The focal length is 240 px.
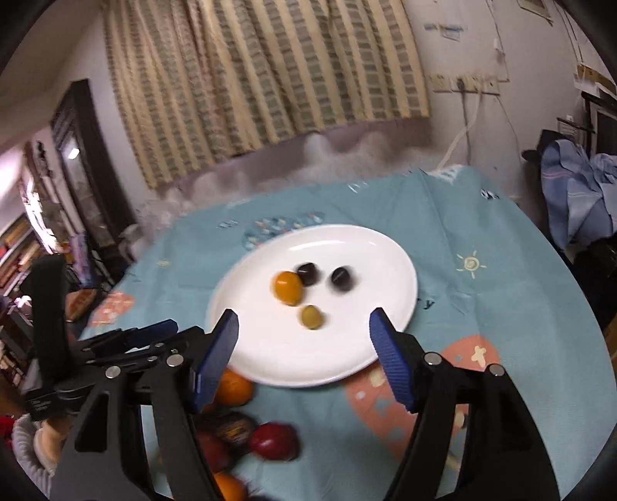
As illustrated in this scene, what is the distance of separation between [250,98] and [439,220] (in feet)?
2.547

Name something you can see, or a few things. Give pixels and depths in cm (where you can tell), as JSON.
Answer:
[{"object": "striped curtain", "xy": [250, 77], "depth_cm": 69.5}, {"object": "red fruit", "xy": [275, 440], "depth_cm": 14.3}, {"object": "small green-yellow fruit", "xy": [311, 316], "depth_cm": 25.3}, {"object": "white plate", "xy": [370, 346]}, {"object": "orange-yellow fruit", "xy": [288, 288], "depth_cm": 28.8}]

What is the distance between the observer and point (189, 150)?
1029 mm

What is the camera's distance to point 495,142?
2.355 ft

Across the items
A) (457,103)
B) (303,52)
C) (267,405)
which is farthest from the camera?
(457,103)

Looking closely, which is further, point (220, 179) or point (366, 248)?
point (220, 179)

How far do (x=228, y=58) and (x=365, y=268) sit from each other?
86.2 cm

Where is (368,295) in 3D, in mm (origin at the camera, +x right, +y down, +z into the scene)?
(77, 53, 278)

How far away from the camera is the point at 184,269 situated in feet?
1.490

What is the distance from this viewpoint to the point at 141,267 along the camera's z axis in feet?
1.712

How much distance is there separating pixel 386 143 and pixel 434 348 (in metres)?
0.911

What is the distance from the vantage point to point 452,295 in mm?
231

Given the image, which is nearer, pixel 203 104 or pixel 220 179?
pixel 203 104

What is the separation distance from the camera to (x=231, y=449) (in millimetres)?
152

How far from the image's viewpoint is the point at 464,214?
1.070ft

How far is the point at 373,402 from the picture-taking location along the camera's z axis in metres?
0.176

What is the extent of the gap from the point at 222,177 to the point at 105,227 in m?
0.991

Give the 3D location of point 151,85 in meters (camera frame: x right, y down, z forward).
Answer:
(-0.784, -0.848, 0.787)
